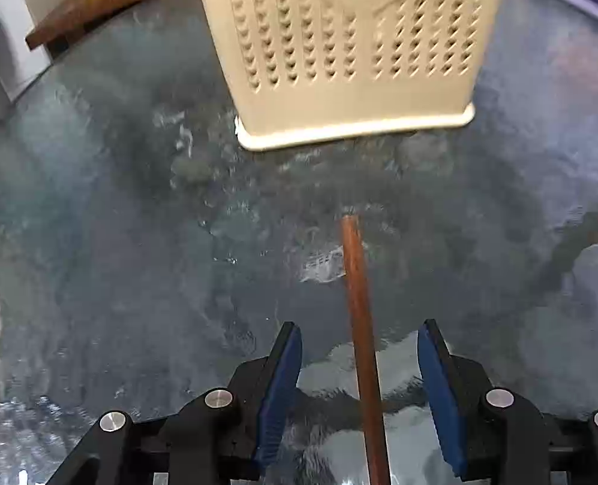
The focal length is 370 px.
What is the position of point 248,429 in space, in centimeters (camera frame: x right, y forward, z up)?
(-1.3, 7.5, -4.2)

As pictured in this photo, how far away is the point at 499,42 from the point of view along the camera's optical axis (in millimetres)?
238

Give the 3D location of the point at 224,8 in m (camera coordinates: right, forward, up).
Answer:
(-0.033, 0.123, 0.091)

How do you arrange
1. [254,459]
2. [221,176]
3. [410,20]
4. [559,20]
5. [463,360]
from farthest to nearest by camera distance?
[559,20] > [221,176] > [410,20] > [463,360] > [254,459]

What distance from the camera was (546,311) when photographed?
0.405 ft

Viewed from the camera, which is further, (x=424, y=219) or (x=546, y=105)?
(x=546, y=105)

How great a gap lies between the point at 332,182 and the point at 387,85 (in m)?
0.055

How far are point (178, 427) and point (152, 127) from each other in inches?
7.85

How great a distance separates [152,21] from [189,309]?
0.366 metres

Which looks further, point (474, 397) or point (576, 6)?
point (576, 6)

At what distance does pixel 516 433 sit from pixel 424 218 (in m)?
0.110

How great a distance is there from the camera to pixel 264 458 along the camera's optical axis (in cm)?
7.1

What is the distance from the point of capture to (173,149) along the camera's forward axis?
20.4 cm

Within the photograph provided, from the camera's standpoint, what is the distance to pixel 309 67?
0.503ft

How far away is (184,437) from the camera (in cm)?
6.9

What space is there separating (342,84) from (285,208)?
64 millimetres

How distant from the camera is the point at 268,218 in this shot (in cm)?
16.7

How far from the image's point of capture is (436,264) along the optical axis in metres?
0.143

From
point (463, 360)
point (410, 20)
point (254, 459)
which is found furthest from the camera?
point (410, 20)

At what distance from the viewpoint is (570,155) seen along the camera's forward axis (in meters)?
0.165

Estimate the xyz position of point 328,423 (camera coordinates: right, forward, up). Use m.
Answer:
(0.008, 0.116, -0.063)

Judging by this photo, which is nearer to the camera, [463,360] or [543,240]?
[463,360]

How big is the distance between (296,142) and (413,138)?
62 mm
